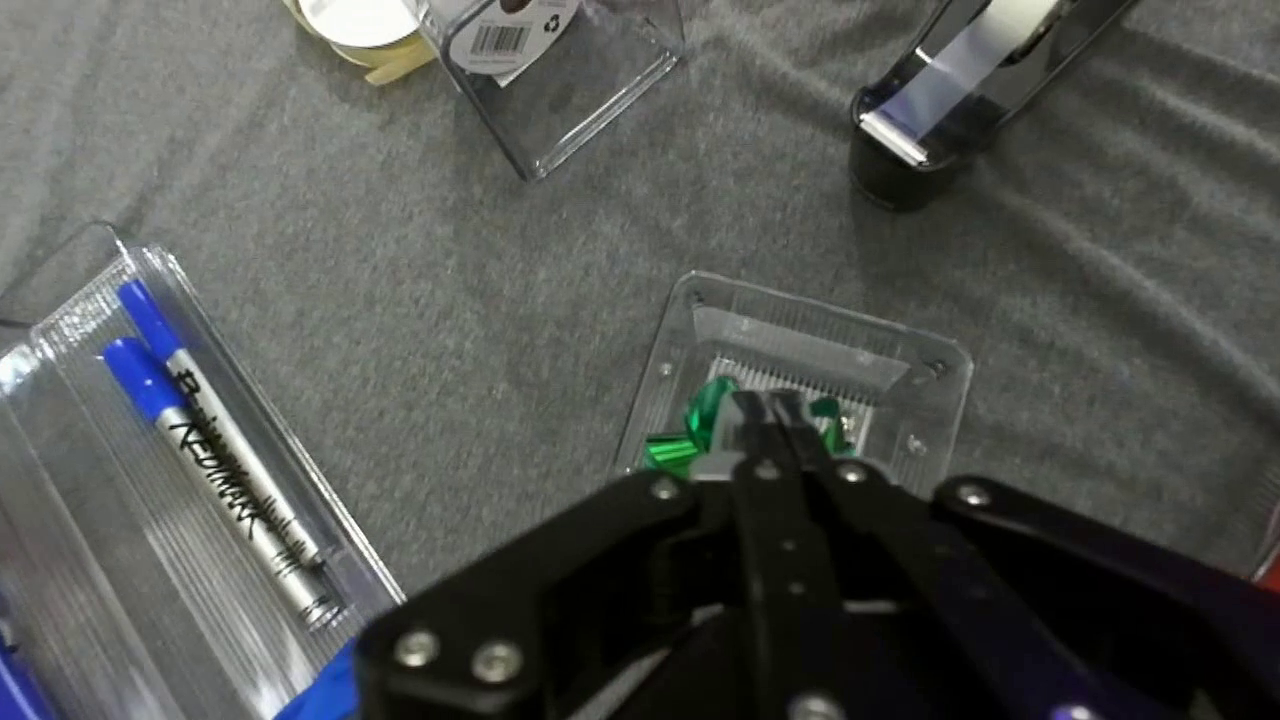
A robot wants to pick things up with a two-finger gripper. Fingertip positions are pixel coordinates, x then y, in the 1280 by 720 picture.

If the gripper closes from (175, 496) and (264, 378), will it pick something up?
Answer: Yes

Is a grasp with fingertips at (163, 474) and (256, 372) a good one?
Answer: Yes

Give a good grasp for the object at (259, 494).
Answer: [[178, 477], [264, 402]]

